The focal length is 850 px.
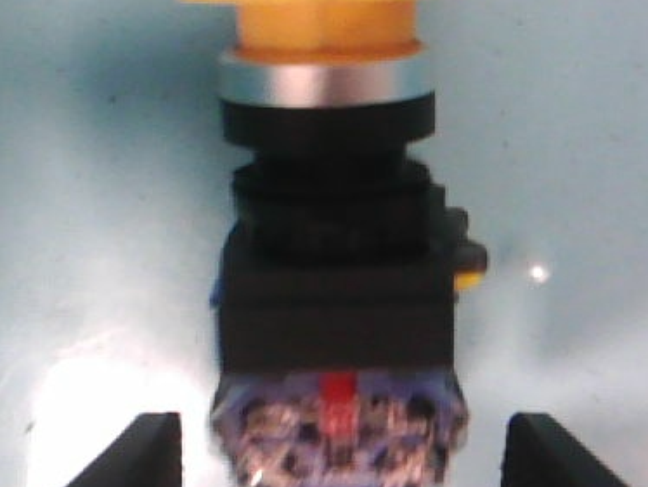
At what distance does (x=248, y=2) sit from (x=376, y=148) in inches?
1.00

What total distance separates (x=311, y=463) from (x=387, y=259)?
0.032 m

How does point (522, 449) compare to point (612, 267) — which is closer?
point (522, 449)

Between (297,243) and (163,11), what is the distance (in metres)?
0.046

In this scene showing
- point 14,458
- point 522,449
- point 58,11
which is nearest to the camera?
point 522,449

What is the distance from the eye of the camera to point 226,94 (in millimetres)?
121

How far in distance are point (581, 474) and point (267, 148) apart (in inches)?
2.29

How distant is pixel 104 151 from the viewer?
14.2cm

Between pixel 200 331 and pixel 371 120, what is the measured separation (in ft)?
0.184

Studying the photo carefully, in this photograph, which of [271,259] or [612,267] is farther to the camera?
[612,267]

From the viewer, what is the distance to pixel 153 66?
0.454 ft

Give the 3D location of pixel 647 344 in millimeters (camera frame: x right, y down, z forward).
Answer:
(58, 18, 150)

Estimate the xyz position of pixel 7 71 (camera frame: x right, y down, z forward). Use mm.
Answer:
(-50, -27, 139)

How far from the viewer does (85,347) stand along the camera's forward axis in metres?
0.151

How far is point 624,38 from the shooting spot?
0.137 meters

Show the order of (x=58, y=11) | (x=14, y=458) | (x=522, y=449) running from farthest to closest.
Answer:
(x=14, y=458)
(x=58, y=11)
(x=522, y=449)

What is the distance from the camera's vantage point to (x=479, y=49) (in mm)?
137

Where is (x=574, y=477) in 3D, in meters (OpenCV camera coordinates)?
(0.028, 0.026, 0.094)

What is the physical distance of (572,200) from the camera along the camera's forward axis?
14.4 cm

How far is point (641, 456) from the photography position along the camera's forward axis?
0.511ft

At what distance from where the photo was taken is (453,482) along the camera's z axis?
0.518ft

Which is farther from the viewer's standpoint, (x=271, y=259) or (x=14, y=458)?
(x=14, y=458)

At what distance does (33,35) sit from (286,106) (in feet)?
0.161
